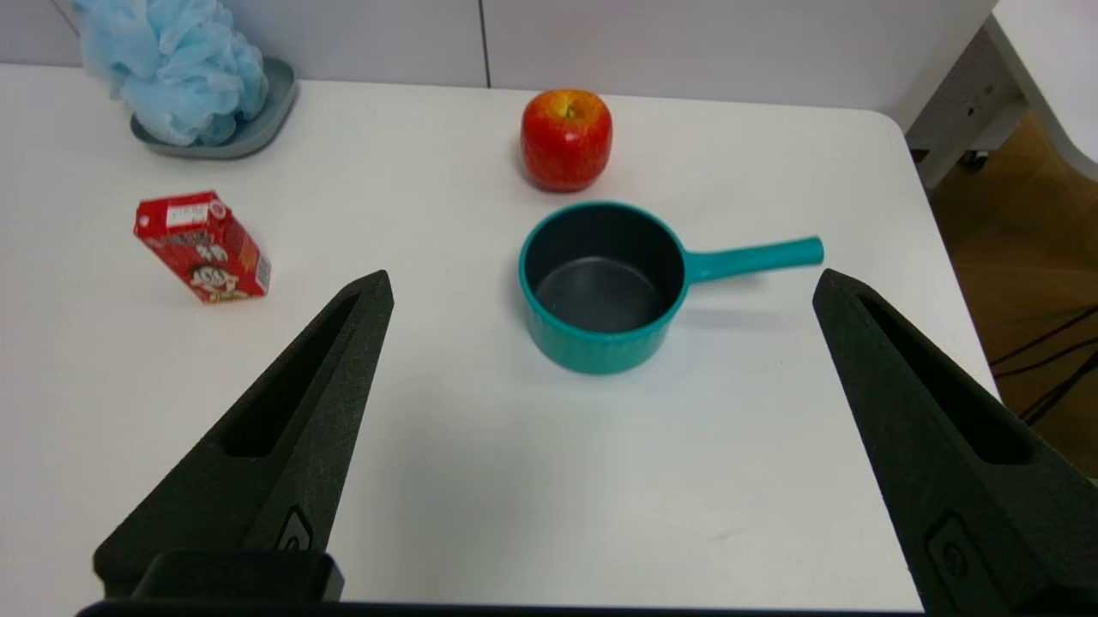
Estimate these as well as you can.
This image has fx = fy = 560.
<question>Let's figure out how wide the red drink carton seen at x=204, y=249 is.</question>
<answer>6 centimetres.</answer>
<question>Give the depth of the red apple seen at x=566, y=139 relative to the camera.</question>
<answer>44 centimetres.</answer>
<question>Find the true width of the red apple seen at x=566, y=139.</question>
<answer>8 centimetres.</answer>
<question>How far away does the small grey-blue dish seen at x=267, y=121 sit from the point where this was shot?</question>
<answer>51 centimetres.</answer>
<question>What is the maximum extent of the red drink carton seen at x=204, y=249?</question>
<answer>9 centimetres.</answer>
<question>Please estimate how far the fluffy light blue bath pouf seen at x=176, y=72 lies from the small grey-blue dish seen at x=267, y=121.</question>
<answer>8 centimetres.</answer>
